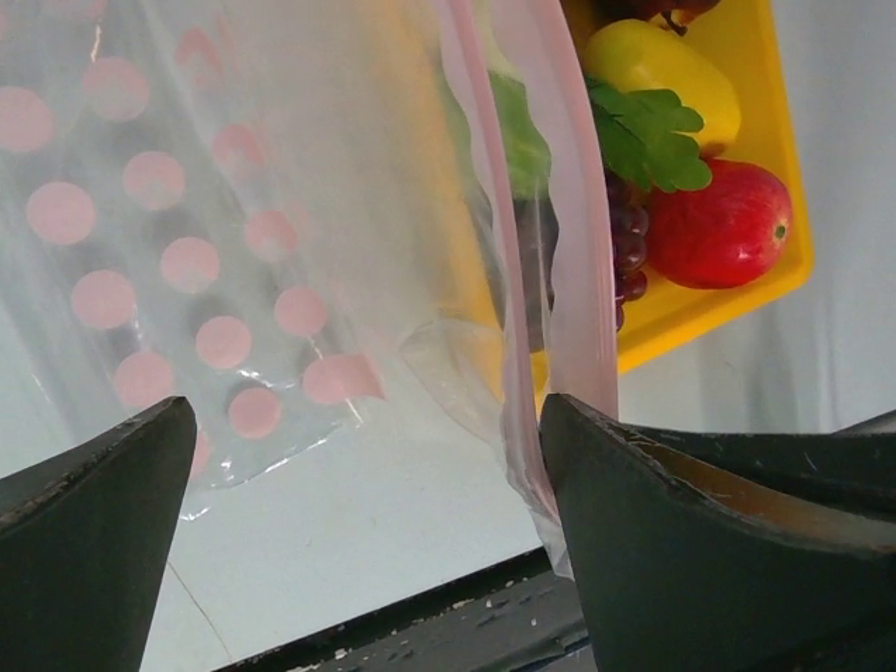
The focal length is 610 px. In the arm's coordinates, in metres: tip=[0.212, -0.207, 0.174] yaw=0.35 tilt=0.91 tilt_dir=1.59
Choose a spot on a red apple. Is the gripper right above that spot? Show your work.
Red apple: pixel (718, 225)
Where the gripper would land: (240, 366)
Offset right in the picture ~ 0.256 m
Offset up in the picture ~ 0.075 m
Picture right, in the arm's axes = (cos(yaw), sin(yaw)) = (cos(0.35), sin(0.35)) = (0.939, 0.343)
Picture up, in the arm's axes = (-sin(yaw), cos(yaw)) = (-0.343, 0.939)
Move = offset right * picture right + offset up * picture up = 0.256 * (0.939, 0.343) + 0.075 * (-0.343, 0.939) = (0.215, 0.158) m
New position = tip + move = (0.212, -0.207) + (0.215, 0.158) = (0.427, -0.049) m
Distance to move = sqrt(0.215**2 + 0.158**2) = 0.267 m
Lined up (within 0.02 m)? 0.267 >= 0.02, so no
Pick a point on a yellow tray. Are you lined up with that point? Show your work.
Yellow tray: pixel (677, 312)
Where the gripper would land: (240, 366)
Offset right in the picture ~ 0.248 m
Offset up in the picture ~ 0.026 m
Picture right, in the arm's axes = (cos(yaw), sin(yaw)) = (cos(0.35), sin(0.35)) = (0.939, 0.343)
Picture up, in the arm's axes = (-sin(yaw), cos(yaw)) = (-0.343, 0.939)
Move = offset right * picture right + offset up * picture up = 0.248 * (0.939, 0.343) + 0.026 * (-0.343, 0.939) = (0.224, 0.109) m
New position = tip + move = (0.212, -0.207) + (0.224, 0.109) = (0.436, -0.098) m
Distance to move = sqrt(0.224**2 + 0.109**2) = 0.249 m
Lined up (within 0.02 m)? 0.249 >= 0.02, so no
